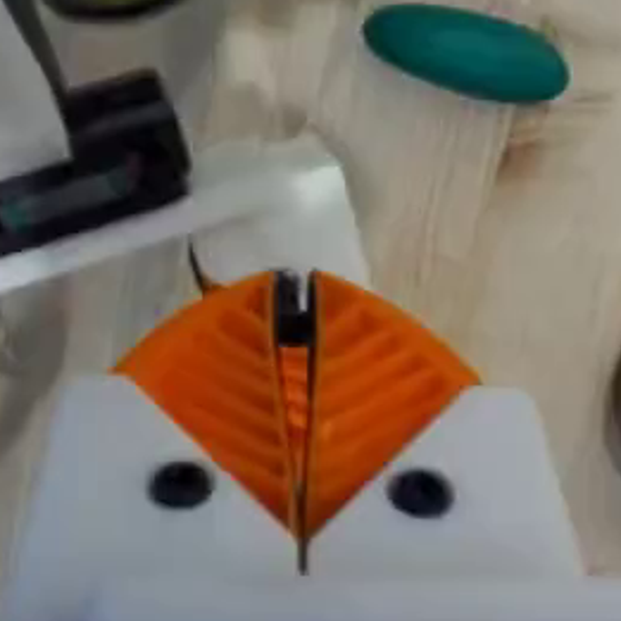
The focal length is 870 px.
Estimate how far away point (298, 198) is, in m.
0.20
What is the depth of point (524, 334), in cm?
43.6
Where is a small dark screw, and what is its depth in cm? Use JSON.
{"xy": [419, 493], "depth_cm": 12.7}
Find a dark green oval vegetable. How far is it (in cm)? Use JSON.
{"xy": [467, 51], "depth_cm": 35.4}
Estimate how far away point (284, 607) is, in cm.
9.8
